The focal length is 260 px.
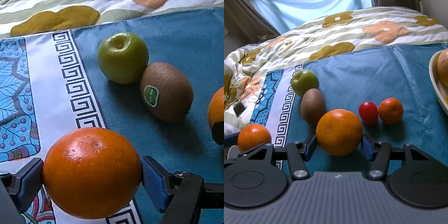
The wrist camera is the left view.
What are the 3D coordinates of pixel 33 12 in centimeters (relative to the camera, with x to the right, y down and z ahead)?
(-24.1, -30.7, 73.1)

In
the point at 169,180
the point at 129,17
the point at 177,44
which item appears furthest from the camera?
the point at 129,17

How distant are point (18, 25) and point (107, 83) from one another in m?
0.539

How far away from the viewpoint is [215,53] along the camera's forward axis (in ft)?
1.046

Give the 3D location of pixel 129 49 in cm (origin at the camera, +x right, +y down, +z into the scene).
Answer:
(1.8, -6.1, 25.0)

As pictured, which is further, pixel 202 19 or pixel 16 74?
pixel 202 19

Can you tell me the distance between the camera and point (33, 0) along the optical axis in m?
0.782

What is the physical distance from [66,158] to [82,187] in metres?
0.017

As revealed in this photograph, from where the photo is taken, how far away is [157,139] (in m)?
0.239

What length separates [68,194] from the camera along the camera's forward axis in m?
0.128

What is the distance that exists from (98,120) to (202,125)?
10.5 centimetres

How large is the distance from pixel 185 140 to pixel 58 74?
15.7 cm

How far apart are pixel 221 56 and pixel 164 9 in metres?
0.507

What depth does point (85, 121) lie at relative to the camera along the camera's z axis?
9.86 inches

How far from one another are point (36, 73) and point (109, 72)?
0.092 m

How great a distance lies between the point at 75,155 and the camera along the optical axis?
0.427 ft

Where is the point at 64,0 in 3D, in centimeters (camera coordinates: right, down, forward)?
(-14.5, -34.6, 74.1)

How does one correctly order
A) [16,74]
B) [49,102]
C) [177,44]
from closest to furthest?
[49,102] < [16,74] < [177,44]

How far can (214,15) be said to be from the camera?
37.9cm

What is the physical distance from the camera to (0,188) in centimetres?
8.9

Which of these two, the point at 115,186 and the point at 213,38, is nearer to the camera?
the point at 115,186

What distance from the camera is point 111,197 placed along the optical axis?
0.129 m
